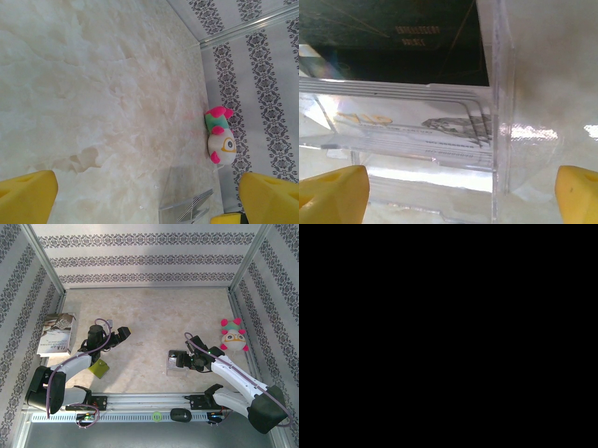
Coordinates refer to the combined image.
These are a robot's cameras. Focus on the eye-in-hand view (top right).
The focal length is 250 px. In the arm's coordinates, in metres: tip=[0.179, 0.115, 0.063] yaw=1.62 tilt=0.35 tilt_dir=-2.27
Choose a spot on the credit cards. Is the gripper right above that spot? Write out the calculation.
Credit cards: at (384, 36)
Going straight down, the gripper lands at: (486, 124)
Gap right in the picture ≈ -0.026 m
Gap up in the picture ≈ 0.051 m
Picture right, in the arm's axes = (cos(yaw), sin(yaw)) = (cos(1.62), sin(1.62)) = (-0.049, 0.999)
Picture up, in the arm's axes = (-sin(yaw), cos(yaw)) = (-0.999, -0.049)
Move = gap right * picture right + gap up * picture up = -0.026 * (-0.049, 0.999) + 0.051 * (-0.999, -0.049) = (-0.050, -0.028) m
New position = tip + move = (0.179, 0.115) + (-0.050, -0.028) = (0.129, 0.087) m
Length of the move = sqrt((-0.050)^2 + (-0.028)^2) = 0.057 m
Lined up (within 0.02 m)? 0.057 >= 0.02, so no
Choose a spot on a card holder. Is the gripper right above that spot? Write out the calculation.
Card holder: at (502, 55)
Going straight down, the gripper lands at: (486, 124)
Gap right in the picture ≈ 0.008 m
Gap up in the picture ≈ 0.040 m
Picture right, in the arm's axes = (cos(yaw), sin(yaw)) = (cos(1.62), sin(1.62)) = (-0.049, 0.999)
Picture up, in the arm's axes = (-sin(yaw), cos(yaw)) = (-0.999, -0.049)
Move = gap right * picture right + gap up * picture up = 0.008 * (-0.049, 0.999) + 0.040 * (-0.999, -0.049) = (-0.040, 0.006) m
New position = tip + move = (0.179, 0.115) + (-0.040, 0.006) = (0.139, 0.121) m
Length of the move = sqrt((-0.040)^2 + 0.006^2) = 0.040 m
Lined up (within 0.02 m)? 0.040 >= 0.02, so no
